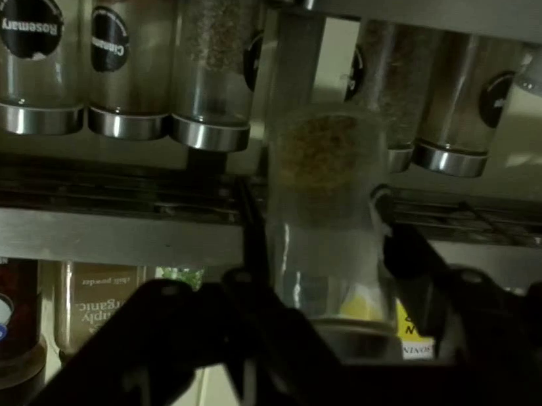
Locate a top shelf with one point. Not visible? Then just say "missing". -> column 31, row 227
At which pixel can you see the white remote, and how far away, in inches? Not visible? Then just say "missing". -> missing
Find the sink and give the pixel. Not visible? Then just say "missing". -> missing
How far away from the viewer does the Rosemary jar sit, in inches? Not visible? Then just say "missing". -> 8.5 in
6 in: is the spot at column 167, row 57 farther than that from the camera? True or false? -> True
